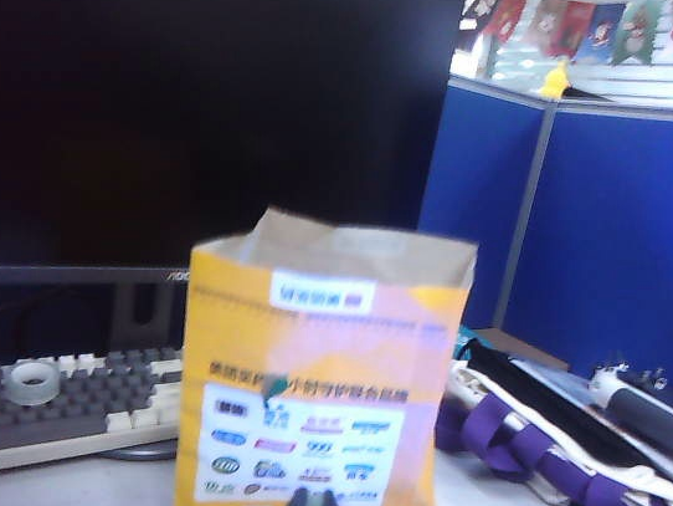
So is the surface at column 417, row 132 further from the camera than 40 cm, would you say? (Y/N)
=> Y.
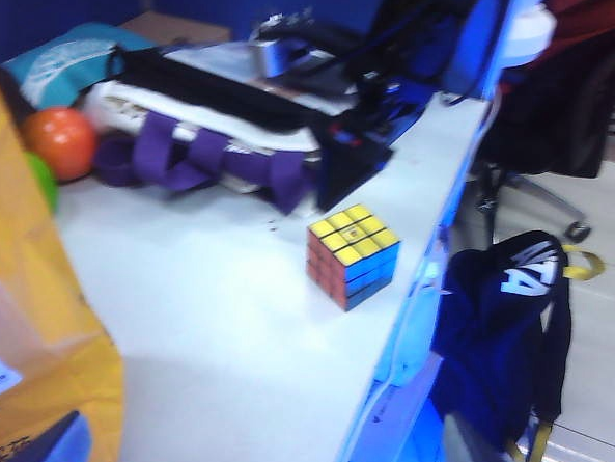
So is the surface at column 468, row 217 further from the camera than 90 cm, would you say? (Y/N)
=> Y.
